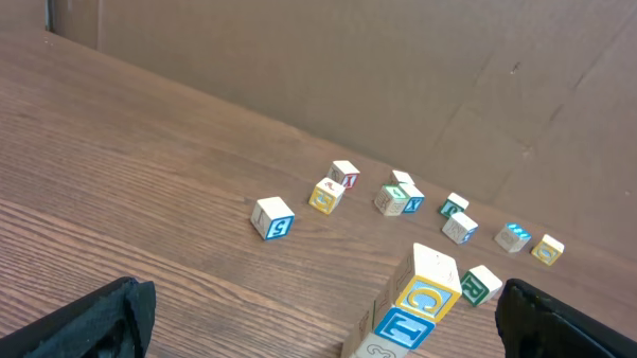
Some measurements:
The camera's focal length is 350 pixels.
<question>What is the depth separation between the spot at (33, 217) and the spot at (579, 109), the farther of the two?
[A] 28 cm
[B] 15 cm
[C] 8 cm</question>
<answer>[A]</answer>
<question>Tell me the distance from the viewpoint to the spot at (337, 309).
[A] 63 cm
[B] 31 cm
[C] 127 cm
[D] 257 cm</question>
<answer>[B]</answer>
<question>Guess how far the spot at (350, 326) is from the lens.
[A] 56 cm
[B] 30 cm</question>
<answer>[B]</answer>
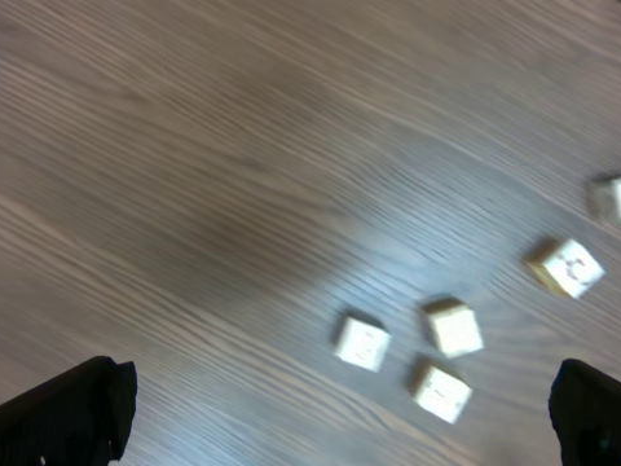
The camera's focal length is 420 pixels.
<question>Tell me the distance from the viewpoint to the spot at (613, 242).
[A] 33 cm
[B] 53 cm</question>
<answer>[A]</answer>
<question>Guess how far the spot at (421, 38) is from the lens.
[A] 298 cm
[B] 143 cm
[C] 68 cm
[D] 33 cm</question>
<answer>[D]</answer>
